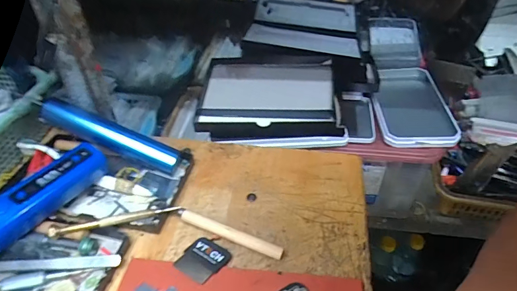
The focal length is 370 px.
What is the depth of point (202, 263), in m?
0.331
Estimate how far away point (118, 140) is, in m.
0.395
